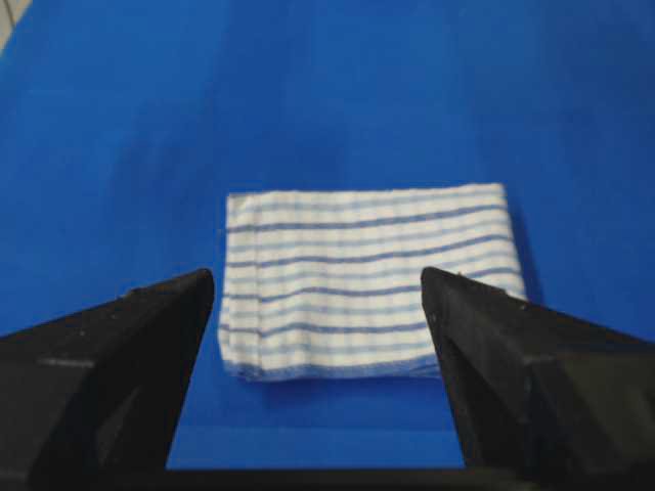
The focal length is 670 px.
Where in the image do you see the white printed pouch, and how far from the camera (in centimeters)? can't see any white printed pouch
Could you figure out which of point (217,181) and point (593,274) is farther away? point (217,181)
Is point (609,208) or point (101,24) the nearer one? point (609,208)
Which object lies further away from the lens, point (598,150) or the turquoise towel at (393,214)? turquoise towel not found
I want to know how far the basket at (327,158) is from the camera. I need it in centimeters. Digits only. can't see any basket
